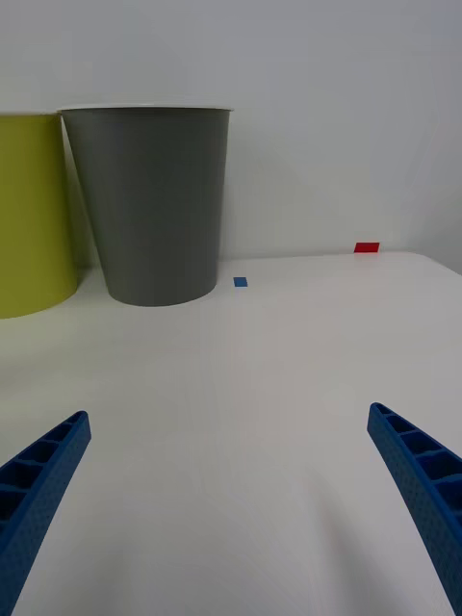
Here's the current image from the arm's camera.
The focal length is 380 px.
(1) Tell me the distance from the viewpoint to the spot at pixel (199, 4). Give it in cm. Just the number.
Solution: 48.2
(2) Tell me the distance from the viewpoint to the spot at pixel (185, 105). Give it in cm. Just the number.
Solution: 53.5
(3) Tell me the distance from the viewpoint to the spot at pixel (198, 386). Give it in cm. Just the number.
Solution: 33.8
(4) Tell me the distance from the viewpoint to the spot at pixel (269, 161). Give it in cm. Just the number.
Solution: 58.9
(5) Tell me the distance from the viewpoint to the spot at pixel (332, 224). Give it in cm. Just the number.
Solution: 65.4
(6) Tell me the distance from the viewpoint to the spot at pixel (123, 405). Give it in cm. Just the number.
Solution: 31.5
